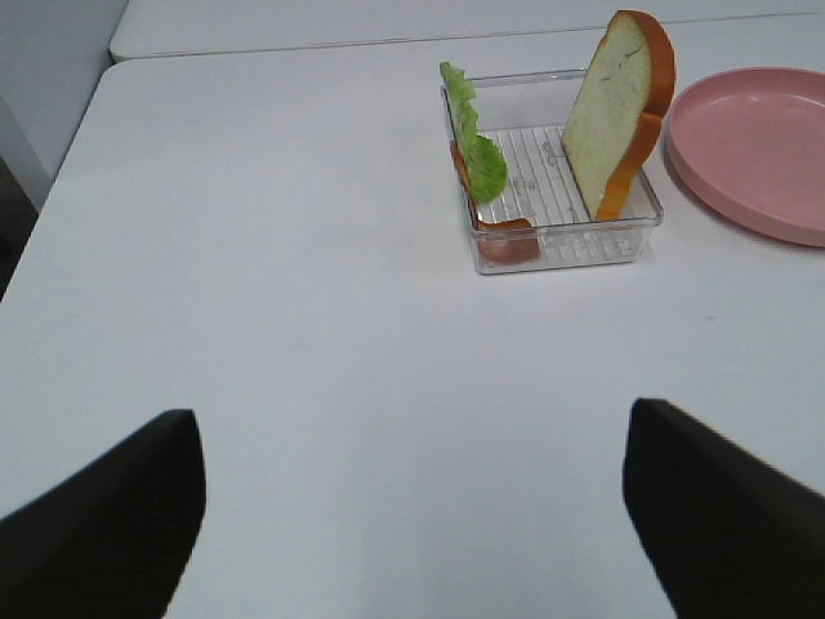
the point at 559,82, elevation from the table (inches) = 1.7
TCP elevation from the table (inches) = 9.7
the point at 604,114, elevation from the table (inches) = 2.7
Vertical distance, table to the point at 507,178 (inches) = 0.0
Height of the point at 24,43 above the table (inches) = 3.4
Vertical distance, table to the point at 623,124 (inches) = 3.2
